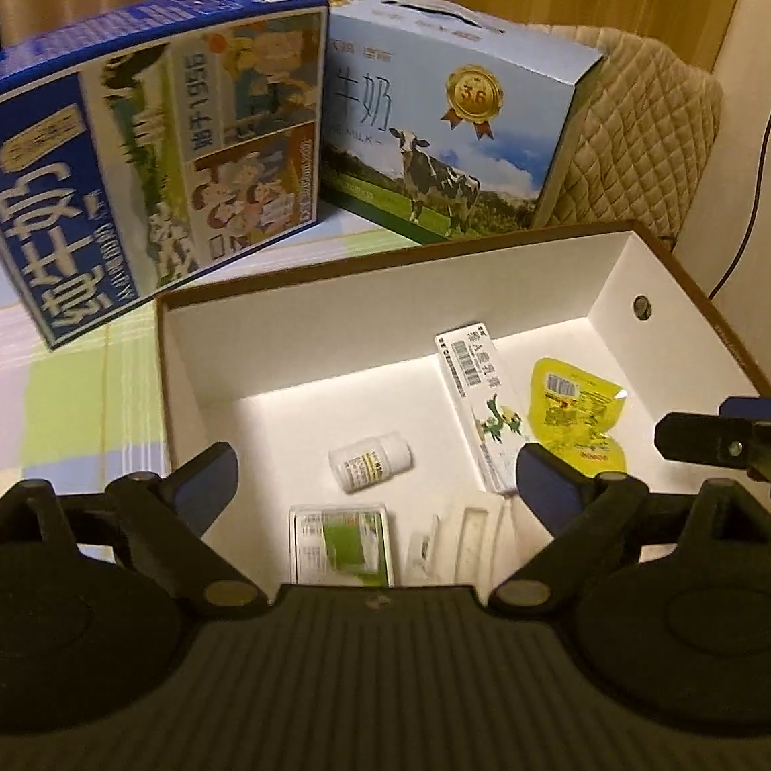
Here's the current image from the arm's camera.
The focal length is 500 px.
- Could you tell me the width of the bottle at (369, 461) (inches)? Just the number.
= 1.1
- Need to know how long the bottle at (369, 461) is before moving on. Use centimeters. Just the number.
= 5.1
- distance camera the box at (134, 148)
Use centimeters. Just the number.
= 29.6
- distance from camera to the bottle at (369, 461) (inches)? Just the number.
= 11.9
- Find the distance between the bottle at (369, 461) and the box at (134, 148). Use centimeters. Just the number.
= 25.8
